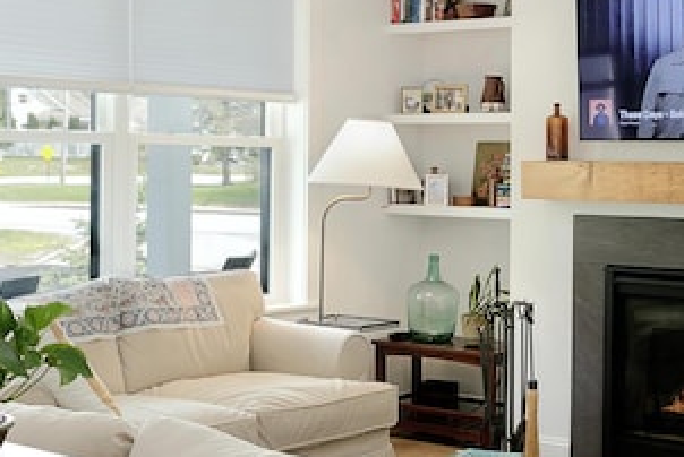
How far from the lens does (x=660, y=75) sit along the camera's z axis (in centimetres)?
496

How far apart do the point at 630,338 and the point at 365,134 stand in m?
1.44

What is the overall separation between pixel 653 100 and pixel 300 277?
6.42ft

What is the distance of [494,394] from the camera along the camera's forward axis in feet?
18.2

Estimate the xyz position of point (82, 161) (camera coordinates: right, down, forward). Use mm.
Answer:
(-1042, -268, 5439)

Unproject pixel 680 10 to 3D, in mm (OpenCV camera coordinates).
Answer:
(1278, -828, 4883)

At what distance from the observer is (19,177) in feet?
17.0

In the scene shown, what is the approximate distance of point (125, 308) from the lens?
502 cm

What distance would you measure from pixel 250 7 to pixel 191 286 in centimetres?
139

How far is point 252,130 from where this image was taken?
6117mm

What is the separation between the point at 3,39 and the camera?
4.99m

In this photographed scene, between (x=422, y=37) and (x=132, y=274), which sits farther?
(x=422, y=37)

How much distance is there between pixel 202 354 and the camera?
5.22 m

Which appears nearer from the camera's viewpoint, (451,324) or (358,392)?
(358,392)

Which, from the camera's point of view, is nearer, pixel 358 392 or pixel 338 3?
pixel 358 392

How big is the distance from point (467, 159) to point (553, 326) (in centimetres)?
133

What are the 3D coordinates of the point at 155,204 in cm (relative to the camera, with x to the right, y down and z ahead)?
(-79, -10, 568)

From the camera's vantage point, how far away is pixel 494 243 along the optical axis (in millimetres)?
6388

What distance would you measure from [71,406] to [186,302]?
4.28ft

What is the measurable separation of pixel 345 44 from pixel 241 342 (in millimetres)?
1674

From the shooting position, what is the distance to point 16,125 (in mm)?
5176
